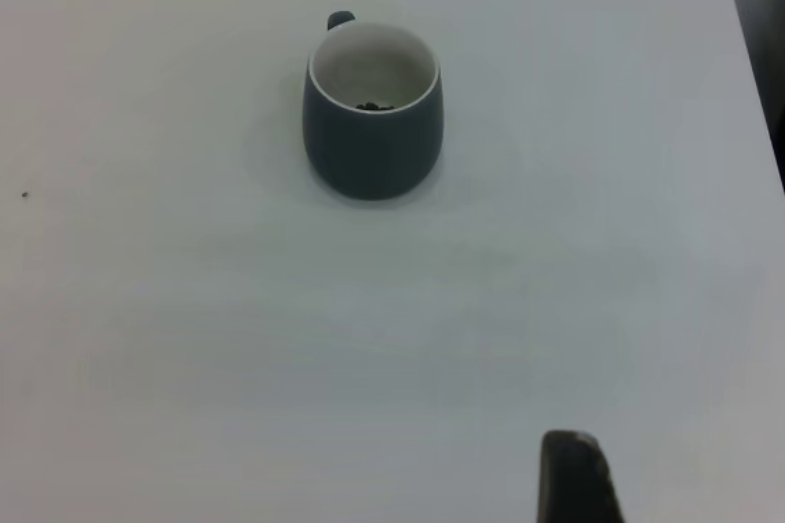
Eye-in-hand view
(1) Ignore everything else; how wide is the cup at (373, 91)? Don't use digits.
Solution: nine centimetres
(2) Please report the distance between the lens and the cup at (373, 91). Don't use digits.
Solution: fifty-seven centimetres
